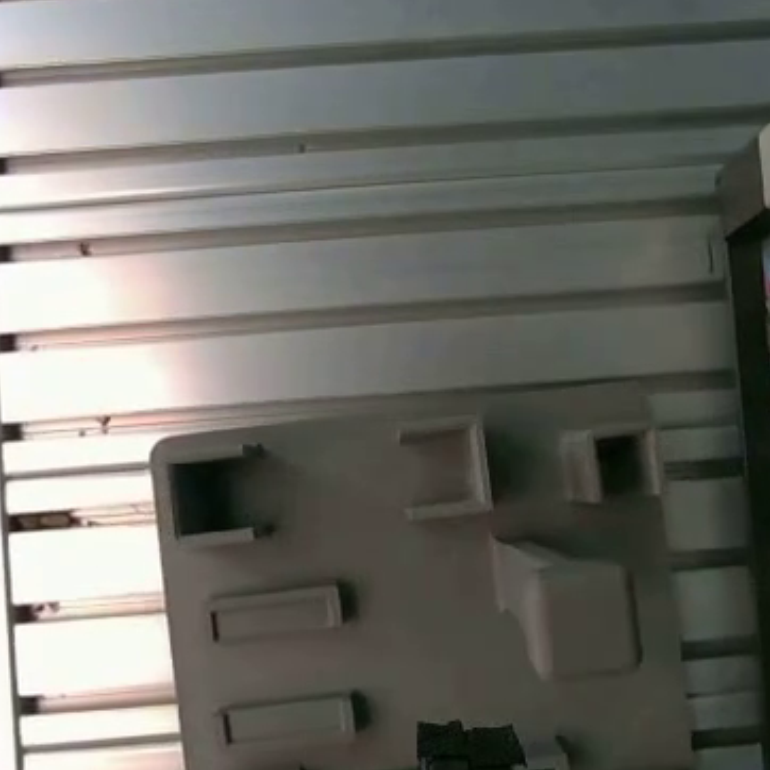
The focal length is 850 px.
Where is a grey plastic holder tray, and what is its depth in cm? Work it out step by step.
Location: (405, 566)
Edges: (174, 643), (666, 566)
Size in the image = sqrt((666 - 174)^2 + (643 - 566)^2) = 498 px
Real size ≈ 21.4 cm
Distance = focal length * real size / size in the image = 850 * 21.4 / 498 = 36.5 cm
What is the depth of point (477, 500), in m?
0.330
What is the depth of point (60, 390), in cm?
36.9
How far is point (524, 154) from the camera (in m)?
0.377
